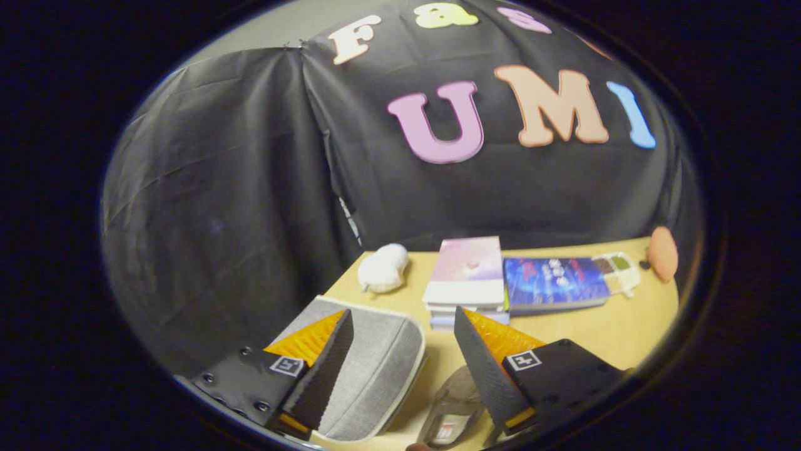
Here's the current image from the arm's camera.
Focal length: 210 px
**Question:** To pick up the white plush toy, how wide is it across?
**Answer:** 15.6 centimeters

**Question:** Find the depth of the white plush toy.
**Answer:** 57.1 centimeters

